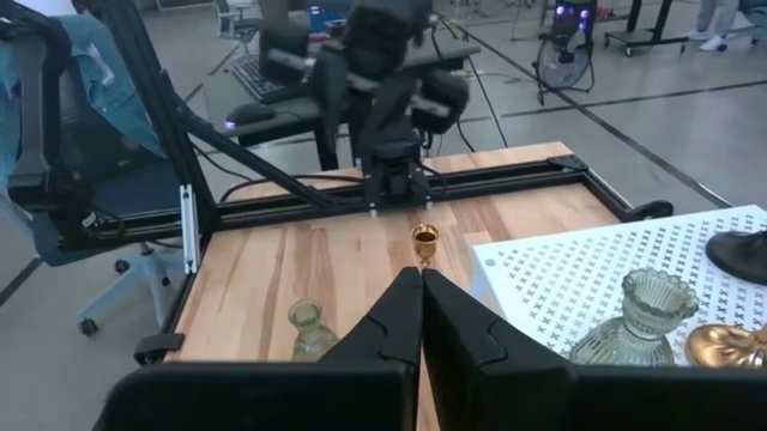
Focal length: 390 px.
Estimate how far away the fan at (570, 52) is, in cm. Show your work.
Real span ≈ 45.1 cm
Edge pixels: (538, 52), (591, 53)
Span in the image = √((591 − 538)² + (53 − 52)²) = 53 px
Distance = focal length × real span ÷ span in the image = 390 × 45.1 ÷ 53 = 331.9 cm
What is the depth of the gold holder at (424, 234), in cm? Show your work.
Real span ≈ 3.9 cm
Edge pixels: (422, 224), (431, 257)
Span in the image = √((431 − 422)² + (257 − 224)²) = 34 px
Distance = focal length × real span ÷ span in the image = 390 × 3.9 ÷ 34 = 44.7 cm
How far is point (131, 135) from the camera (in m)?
1.651
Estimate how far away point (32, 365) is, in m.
1.561
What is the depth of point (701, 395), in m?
0.035
